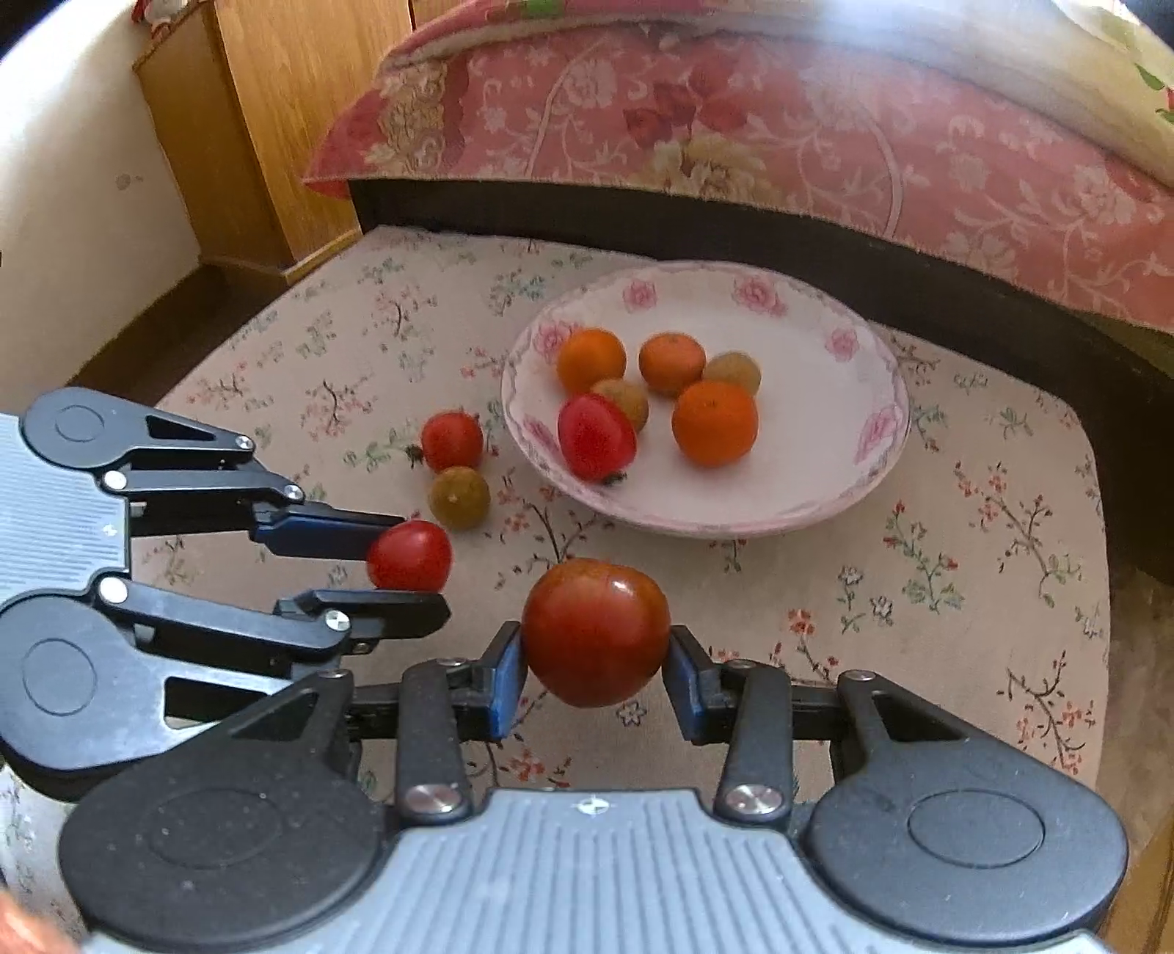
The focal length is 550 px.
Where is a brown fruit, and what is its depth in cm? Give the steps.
Location: (625, 395)
Endpoints: (606, 379), (648, 417)
Span in pixels = √((648 - 606)² + (417 - 379)²) = 57 px
Actual span ≈ 2.4 cm
Distance = focal length × actual span / span in pixels = 550 × 2.4 / 57 = 23.2 cm
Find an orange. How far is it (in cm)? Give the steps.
Location: (715, 415)
Endpoints: (672, 424), (758, 424)
Span in pixels = 758 - 672 = 86 px
Actual span ≈ 3.5 cm
Distance = focal length × actual span / span in pixels = 550 × 3.5 / 86 = 22.4 cm
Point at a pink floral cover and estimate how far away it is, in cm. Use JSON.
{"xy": [874, 144], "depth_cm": 22.2}
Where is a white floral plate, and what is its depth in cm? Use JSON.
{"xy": [833, 398], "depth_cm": 23.7}
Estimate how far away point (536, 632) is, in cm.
13.0
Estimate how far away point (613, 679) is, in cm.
12.6
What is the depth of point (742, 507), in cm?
21.2
